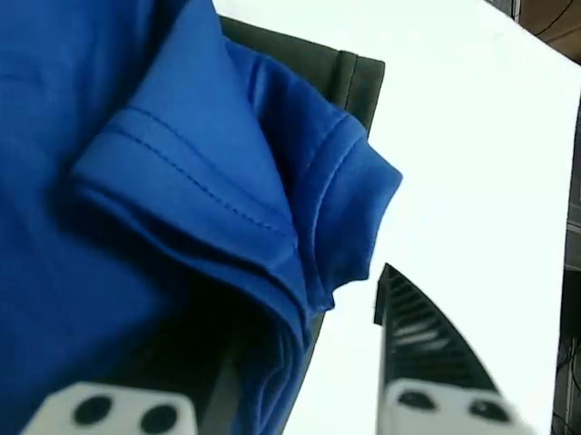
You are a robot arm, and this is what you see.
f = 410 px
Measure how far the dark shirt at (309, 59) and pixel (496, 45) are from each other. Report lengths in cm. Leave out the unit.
21.9
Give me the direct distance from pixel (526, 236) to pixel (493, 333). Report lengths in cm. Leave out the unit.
7.9
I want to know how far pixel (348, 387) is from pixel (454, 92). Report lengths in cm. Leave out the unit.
20.7
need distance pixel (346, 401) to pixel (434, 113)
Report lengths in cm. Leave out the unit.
19.1
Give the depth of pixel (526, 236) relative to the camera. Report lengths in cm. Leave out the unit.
31.2
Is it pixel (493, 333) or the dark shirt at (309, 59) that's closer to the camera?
dark shirt at (309, 59)
